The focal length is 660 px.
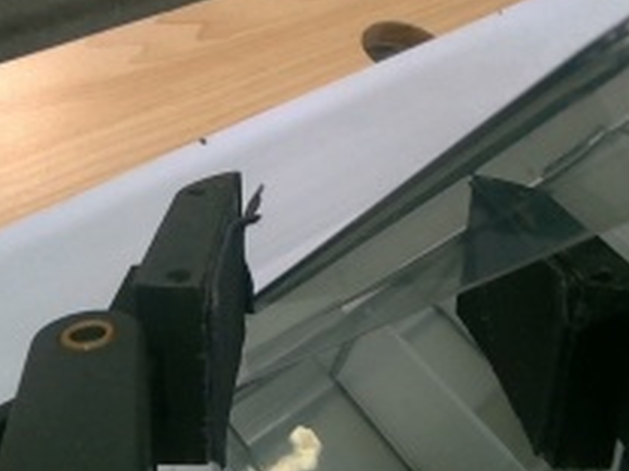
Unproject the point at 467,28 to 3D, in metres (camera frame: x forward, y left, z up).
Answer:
(0.346, -0.080, 0.109)

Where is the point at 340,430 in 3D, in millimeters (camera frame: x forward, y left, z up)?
(197, -7, -58)

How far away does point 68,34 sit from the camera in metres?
1.327

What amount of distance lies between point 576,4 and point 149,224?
291 mm

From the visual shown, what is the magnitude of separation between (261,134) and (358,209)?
5.2 cm

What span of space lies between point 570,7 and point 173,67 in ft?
0.758

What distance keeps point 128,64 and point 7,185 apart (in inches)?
3.51

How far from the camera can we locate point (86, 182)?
0.262 m

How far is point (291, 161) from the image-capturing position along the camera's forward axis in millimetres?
262

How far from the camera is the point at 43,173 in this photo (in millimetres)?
260

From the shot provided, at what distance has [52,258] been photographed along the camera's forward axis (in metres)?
0.213

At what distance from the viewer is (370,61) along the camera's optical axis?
1.147 feet

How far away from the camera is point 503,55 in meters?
0.338

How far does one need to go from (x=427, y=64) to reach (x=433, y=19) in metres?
0.082

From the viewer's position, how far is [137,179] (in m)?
0.240

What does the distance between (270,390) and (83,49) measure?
0.655 feet

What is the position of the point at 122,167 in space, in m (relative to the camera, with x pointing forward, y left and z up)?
(0.271, 0.080, 0.028)

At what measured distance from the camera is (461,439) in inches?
6.66
